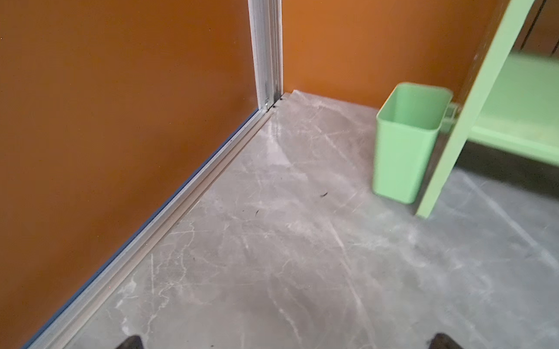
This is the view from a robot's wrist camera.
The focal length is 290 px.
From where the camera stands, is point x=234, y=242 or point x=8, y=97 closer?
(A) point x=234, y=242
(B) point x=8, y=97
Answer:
(B)
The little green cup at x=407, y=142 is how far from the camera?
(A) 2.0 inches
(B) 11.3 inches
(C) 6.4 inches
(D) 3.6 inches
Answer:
(B)
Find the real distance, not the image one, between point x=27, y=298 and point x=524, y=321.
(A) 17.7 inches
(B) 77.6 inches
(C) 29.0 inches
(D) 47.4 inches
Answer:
(A)
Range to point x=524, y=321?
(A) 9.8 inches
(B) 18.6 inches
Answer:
(A)
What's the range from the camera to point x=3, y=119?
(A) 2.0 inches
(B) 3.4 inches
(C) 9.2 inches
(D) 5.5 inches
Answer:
(C)
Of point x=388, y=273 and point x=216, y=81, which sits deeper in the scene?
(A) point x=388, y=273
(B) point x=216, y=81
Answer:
(B)
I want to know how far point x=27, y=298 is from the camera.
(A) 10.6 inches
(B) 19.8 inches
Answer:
(A)
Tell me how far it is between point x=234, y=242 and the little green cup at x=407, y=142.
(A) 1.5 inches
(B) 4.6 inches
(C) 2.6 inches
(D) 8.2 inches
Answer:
(D)
